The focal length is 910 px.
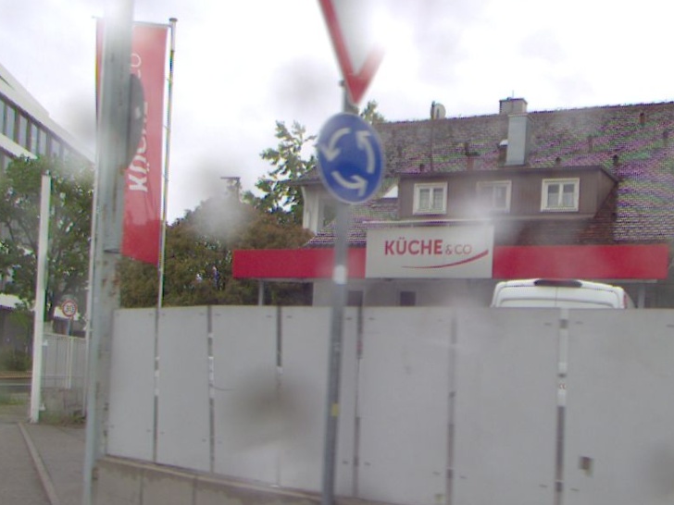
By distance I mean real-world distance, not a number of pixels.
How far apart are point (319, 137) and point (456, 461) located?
60.2 inches

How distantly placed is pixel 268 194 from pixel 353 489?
36.2 metres

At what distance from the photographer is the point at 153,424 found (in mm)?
5429

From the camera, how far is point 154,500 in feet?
17.0

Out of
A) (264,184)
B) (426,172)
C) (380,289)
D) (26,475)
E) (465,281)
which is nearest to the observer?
(426,172)

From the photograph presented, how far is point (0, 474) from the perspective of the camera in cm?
849

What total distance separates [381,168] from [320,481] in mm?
1517

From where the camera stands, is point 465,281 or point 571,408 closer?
point 571,408

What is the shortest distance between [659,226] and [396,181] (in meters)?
17.5

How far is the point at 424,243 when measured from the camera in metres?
18.9

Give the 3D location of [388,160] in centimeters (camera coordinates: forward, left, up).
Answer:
(449, -25, 42)

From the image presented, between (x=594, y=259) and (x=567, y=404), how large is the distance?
45.9ft

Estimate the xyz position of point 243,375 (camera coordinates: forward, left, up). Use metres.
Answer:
(4.90, 0.49, -0.64)

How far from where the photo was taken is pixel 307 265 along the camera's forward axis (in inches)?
792

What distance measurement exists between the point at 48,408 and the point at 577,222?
41.8 feet

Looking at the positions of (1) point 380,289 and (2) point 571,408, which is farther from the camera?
(1) point 380,289

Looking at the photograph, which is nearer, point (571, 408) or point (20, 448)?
point (571, 408)

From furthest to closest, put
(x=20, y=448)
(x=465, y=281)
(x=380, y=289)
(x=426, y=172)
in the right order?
(x=380, y=289) > (x=465, y=281) > (x=20, y=448) > (x=426, y=172)

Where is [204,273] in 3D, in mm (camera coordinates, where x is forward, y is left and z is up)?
(24090, 3407, -564)

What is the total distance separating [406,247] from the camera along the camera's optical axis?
19.1 metres

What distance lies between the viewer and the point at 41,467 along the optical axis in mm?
9172

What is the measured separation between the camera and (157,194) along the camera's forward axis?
20.3 metres

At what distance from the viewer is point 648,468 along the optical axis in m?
3.59
